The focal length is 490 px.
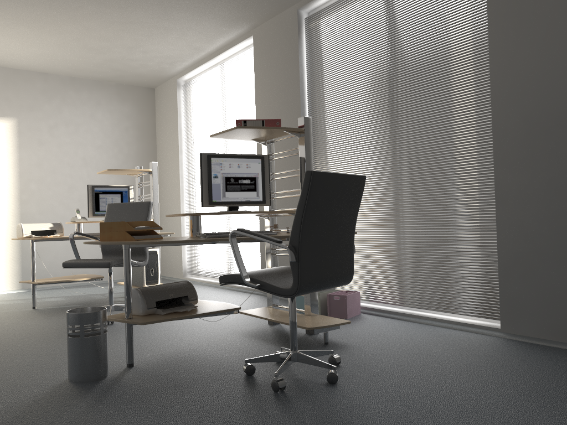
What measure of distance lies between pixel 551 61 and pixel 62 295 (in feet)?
18.6

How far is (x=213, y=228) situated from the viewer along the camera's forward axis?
6725 mm

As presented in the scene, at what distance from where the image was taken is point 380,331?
3.52 metres

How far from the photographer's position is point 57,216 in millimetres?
6850

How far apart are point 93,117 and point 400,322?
5483 millimetres

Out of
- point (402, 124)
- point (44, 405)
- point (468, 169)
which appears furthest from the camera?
point (402, 124)

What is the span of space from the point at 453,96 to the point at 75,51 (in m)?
4.64

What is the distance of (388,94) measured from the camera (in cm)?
408

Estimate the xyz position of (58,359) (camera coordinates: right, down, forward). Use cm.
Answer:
(-141, 92, 307)

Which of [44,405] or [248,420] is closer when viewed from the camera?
[248,420]

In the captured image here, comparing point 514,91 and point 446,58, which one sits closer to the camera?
point 514,91

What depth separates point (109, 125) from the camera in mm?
7330

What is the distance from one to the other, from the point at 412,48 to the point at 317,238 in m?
2.24

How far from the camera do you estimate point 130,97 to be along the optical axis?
754cm

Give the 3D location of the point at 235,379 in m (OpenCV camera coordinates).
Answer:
(-0.25, 0.87, 2.55)

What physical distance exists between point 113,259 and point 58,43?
3155 mm

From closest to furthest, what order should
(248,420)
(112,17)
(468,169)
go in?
(248,420) → (468,169) → (112,17)

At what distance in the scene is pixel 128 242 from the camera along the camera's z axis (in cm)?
271

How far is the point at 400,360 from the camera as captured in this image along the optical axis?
2.80 metres

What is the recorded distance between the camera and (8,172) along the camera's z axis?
256 inches

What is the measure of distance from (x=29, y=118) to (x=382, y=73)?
16.4 ft

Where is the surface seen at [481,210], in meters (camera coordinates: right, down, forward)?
(1.39, -0.02, 3.44)

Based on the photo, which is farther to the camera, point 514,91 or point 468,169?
point 468,169
